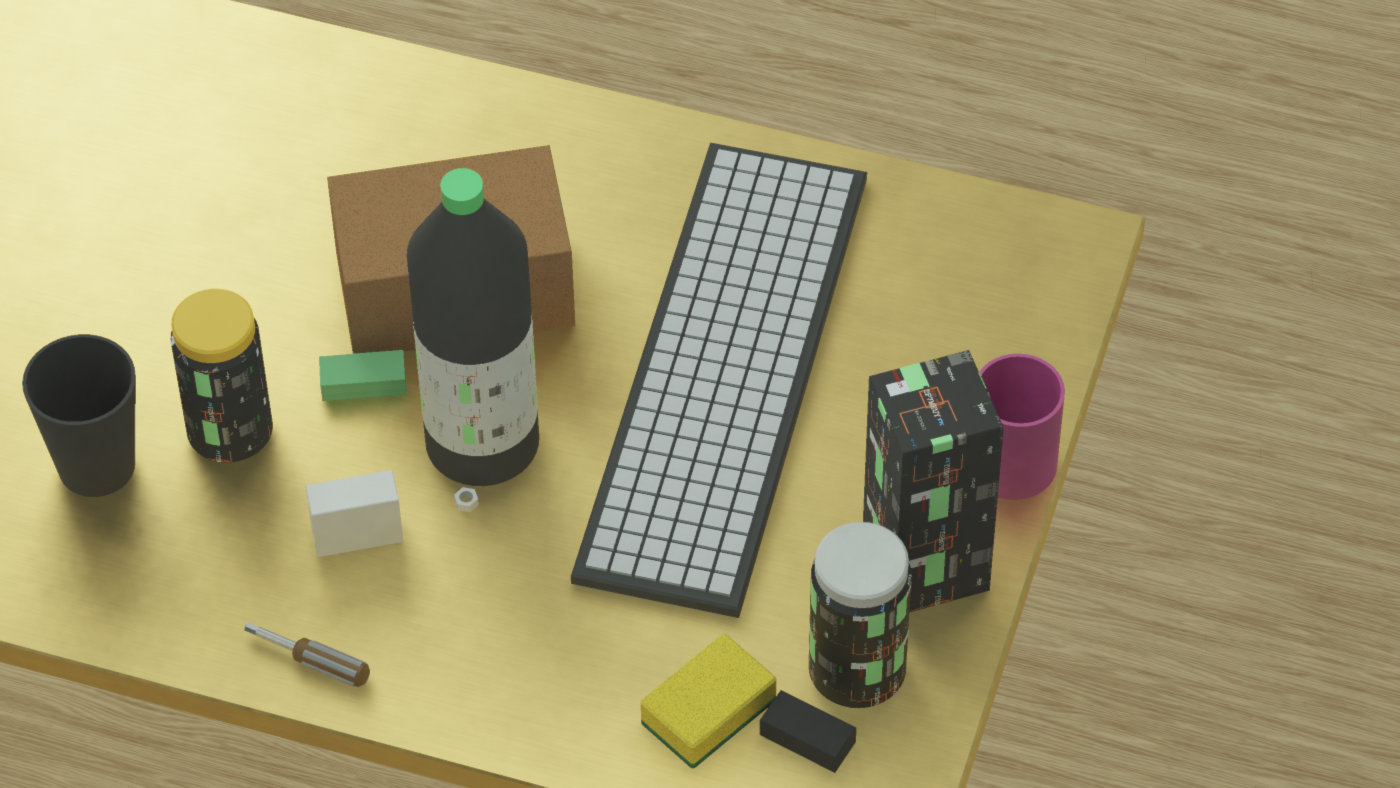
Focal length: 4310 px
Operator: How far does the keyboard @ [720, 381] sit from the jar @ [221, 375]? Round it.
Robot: 0.4 meters.
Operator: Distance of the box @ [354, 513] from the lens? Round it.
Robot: 3.2 meters.
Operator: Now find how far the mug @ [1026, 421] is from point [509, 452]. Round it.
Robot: 0.4 meters.
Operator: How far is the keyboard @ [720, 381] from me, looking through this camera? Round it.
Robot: 3.3 meters.
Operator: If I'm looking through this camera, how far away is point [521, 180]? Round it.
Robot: 3.3 meters.
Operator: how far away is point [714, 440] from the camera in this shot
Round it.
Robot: 3.3 meters.
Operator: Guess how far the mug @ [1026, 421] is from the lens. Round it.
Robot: 3.3 meters.
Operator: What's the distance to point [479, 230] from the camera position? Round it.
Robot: 3.1 meters.
